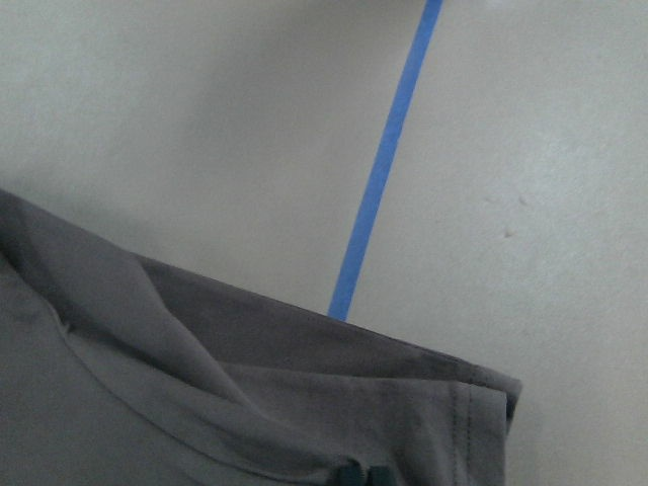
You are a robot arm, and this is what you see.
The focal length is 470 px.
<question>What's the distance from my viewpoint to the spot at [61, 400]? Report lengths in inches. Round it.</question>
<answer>Estimated at 8 in.</answer>
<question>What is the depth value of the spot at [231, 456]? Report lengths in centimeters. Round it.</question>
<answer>It's roughly 20 cm from the lens.</answer>
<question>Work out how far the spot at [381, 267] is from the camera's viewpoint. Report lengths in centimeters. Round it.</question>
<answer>I'd estimate 24 cm.</answer>
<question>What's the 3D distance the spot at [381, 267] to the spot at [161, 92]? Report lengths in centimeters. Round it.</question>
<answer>It comes to 18 cm.</answer>
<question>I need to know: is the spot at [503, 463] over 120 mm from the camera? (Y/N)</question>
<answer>Y</answer>
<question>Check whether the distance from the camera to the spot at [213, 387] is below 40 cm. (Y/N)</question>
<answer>Y</answer>
